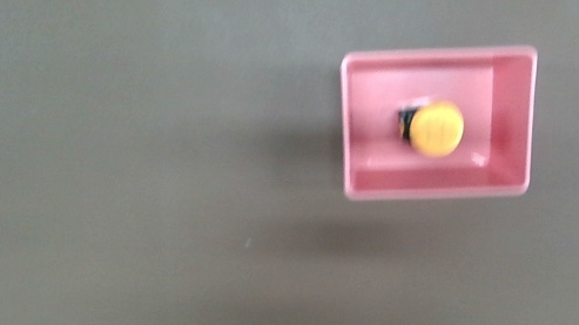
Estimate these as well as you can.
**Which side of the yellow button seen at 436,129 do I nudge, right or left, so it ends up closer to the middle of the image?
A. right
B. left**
A. right

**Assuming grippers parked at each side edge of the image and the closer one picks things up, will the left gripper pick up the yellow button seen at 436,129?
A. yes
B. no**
B. no

